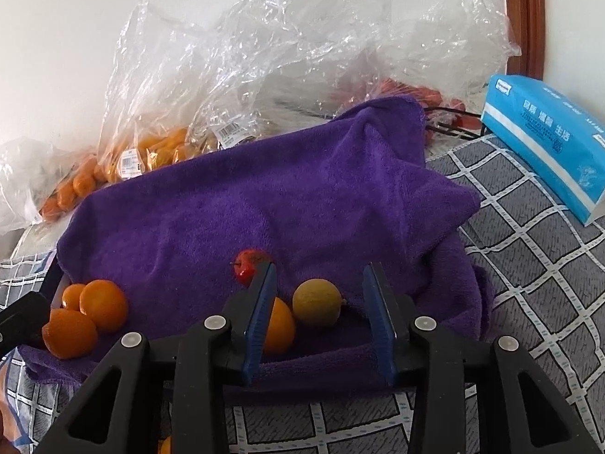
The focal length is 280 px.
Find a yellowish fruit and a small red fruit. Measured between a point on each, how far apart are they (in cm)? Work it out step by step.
Yellowish fruit: pixel (315, 300), depth ~ 13.5 cm
Small red fruit: pixel (241, 267), depth ~ 16.4 cm
Gap across the image ~ 4.6 cm
Depth gap = 16.4 - 13.5 = 2.9 cm
Straight-line distance = sqrt(gap across the image**2 + depth gap**2) = sqrt(4.6**2 + 2.9**2) = 5.4 cm
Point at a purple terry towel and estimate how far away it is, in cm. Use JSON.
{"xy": [338, 196], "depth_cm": 22.6}
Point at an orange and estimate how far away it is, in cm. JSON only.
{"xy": [103, 302], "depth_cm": 14.1}
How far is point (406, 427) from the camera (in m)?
0.097
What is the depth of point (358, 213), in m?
0.209
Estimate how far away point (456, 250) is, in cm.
13.3
